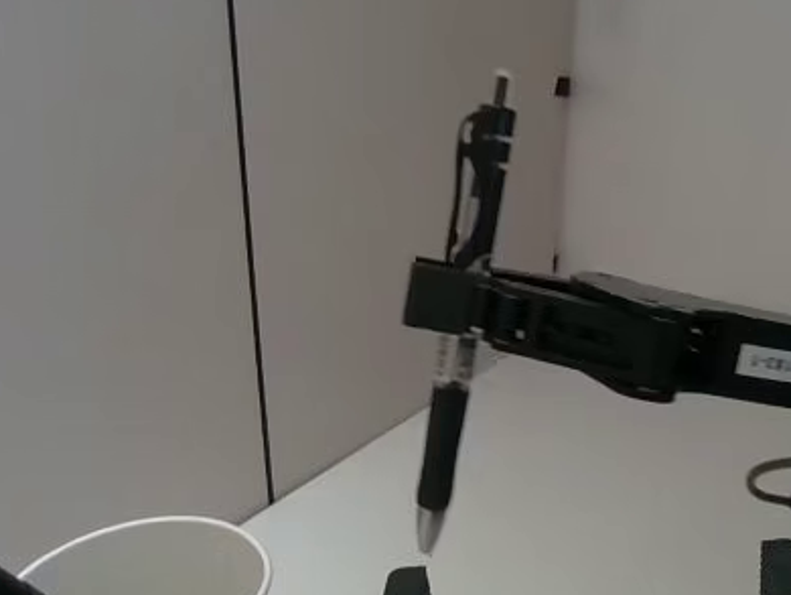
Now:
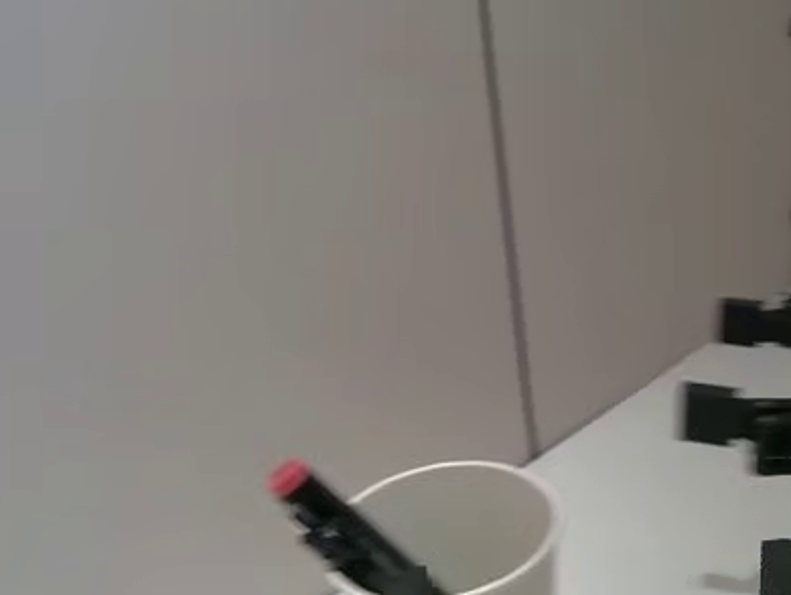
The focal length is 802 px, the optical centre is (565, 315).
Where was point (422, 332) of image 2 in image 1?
[146, 369]
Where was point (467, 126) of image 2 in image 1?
[209, 157]
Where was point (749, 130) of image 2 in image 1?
[511, 179]
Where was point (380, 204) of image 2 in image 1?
[101, 233]
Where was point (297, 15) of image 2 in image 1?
[5, 24]
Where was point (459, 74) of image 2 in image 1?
[202, 102]
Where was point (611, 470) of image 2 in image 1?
[352, 512]
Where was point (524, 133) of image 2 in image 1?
[274, 167]
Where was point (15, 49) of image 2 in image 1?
out of view
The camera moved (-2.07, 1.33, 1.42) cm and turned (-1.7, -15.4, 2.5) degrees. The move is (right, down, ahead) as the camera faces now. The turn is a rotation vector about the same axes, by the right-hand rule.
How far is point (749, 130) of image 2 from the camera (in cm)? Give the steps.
Same point in image 1: (511, 179)
Lens distortion: small
Corrected for the turn = (511, 179) rotated by (1.7, 15.4, -2.5) degrees = (722, 149)
Disparity in x = 722 − 749 = -27 px
Pixels from centre = 722 − 565 = 157 px
Depth = (focal length × move right − pixels from centre × move ahead) / disparity = (802 × (-2.07) − 157 × 1.42) / (-27) = (-1660.14 − 222.94) / (-27) = -1883.08 / (-27) = 69.7 cm
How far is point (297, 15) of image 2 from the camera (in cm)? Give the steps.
Same point in image 1: (5, 24)
Lens distortion: too large to triangulate
Depth ≈ 36.4 cm
